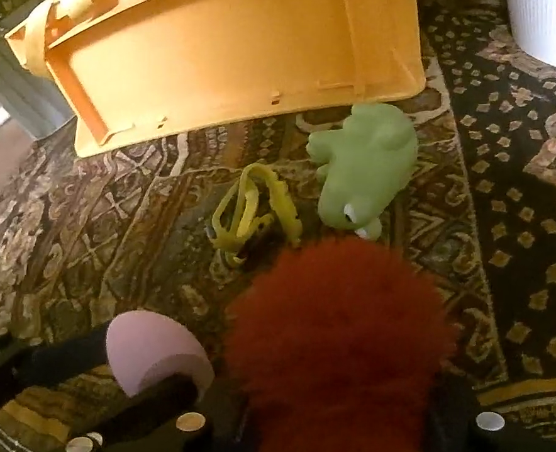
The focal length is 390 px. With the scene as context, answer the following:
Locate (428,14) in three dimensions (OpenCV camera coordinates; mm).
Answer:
(139, -212, 323)

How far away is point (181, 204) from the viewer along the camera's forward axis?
239 millimetres

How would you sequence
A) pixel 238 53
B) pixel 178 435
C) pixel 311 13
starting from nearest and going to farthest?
pixel 178 435
pixel 311 13
pixel 238 53

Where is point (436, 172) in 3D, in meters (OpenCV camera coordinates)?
(0.085, -0.030, 0.196)

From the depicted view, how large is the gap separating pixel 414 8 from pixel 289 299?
0.688 ft

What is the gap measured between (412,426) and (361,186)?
0.10 meters

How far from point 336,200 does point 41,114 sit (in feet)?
1.35

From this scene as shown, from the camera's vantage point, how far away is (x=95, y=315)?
0.668 ft

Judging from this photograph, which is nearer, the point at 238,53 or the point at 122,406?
the point at 122,406

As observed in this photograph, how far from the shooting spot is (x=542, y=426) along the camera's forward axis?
0.337 ft

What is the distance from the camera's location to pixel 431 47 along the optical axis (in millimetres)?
287

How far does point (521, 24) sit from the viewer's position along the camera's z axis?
9.58 inches

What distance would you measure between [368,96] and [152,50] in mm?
150

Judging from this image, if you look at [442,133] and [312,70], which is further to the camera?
[312,70]

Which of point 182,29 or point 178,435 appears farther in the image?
point 182,29

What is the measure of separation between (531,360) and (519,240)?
5.9 cm

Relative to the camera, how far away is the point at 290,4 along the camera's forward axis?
0.665ft

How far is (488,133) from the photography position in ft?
0.67

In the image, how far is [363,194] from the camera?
16.0 cm

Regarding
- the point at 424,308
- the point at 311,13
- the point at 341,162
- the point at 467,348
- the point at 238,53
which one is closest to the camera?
the point at 424,308

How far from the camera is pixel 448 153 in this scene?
0.20 meters

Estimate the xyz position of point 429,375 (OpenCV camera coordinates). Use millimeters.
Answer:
(38, 39, 90)

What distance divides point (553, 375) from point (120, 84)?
1.048 ft
